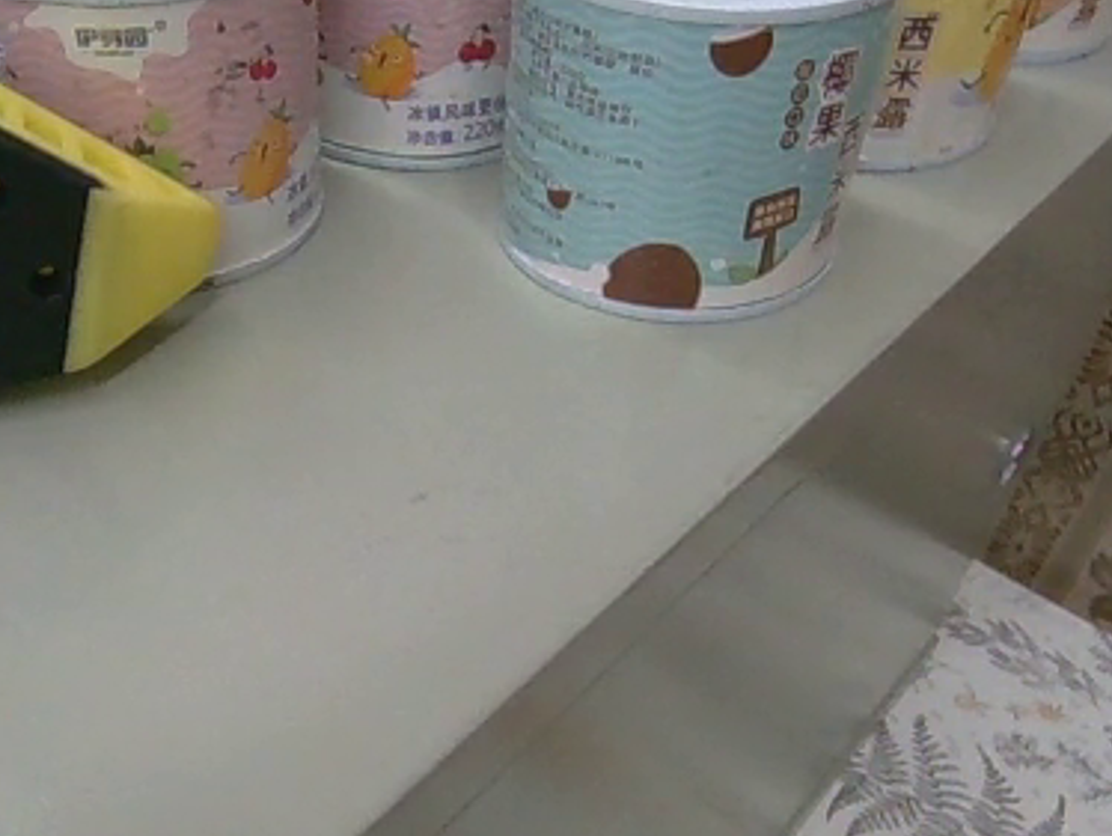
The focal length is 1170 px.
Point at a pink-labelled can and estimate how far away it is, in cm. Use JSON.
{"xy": [126, 46], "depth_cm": 20.3}
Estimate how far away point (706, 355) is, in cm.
22.7
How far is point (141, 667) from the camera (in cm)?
17.1
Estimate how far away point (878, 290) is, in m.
0.244
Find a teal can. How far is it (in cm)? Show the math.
Location: (703, 93)
Endpoints: (509, 64), (863, 128)
Size in pixels = √((863 − 509)² + (128 − 64)²) = 360 px
Physical size ≈ 6.8 cm
Depth = focal length × physical size / size in pixels = 1170 × 6.8 / 360 = 22.1 cm
